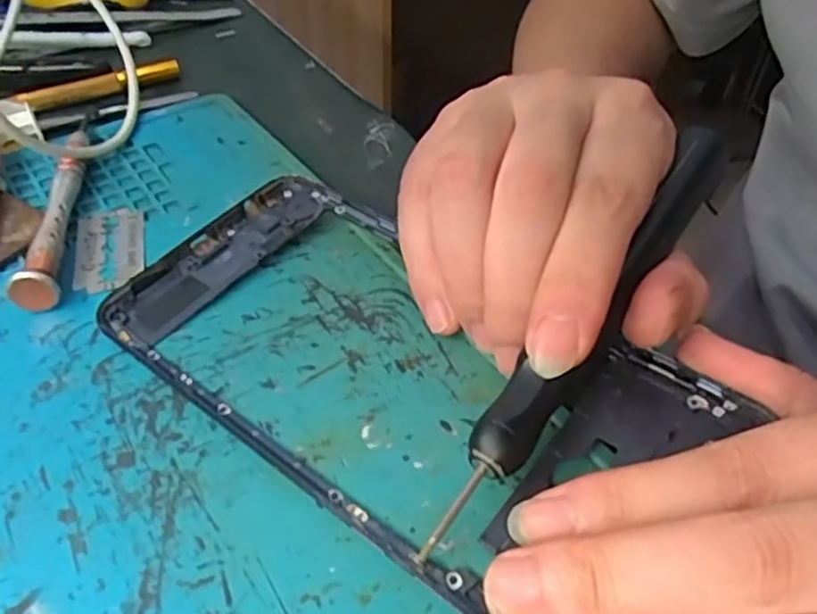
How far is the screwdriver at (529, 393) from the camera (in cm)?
18.1
